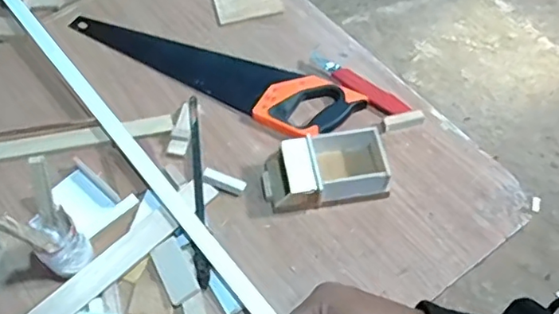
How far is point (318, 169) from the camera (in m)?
0.760
